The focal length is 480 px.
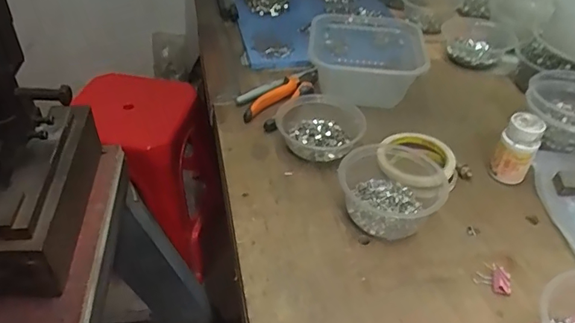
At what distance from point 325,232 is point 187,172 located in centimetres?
104.3

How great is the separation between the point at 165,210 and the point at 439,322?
0.88 metres

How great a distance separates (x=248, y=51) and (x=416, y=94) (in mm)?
291

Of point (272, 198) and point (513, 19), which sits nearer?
point (272, 198)

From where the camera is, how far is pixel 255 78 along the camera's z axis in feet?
2.46

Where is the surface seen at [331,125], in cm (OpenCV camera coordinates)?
(5.9, -4.9, 65.2)

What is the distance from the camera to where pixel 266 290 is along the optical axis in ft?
1.57

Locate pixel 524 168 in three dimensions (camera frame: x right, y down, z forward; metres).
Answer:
(0.290, 0.008, 0.591)

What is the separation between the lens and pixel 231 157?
62.1 centimetres

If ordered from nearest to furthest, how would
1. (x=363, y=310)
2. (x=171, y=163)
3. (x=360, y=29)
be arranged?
(x=363, y=310)
(x=360, y=29)
(x=171, y=163)

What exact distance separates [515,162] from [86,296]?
20.22 inches

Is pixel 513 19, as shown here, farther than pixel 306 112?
Yes

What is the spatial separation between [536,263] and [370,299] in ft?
0.63

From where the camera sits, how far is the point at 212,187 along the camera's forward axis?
1483mm

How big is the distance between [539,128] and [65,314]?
22.00 inches

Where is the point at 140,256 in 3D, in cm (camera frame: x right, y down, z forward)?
(-21.9, 14.1, 71.8)

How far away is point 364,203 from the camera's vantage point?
0.54 metres

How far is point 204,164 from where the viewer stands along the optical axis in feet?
4.85

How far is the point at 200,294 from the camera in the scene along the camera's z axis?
921 mm

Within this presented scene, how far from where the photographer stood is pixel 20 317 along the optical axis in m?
0.49

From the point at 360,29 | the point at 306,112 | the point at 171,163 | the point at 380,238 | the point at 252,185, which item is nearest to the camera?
the point at 380,238

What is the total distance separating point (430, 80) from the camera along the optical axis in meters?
0.77

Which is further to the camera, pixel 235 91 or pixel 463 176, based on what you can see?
pixel 235 91
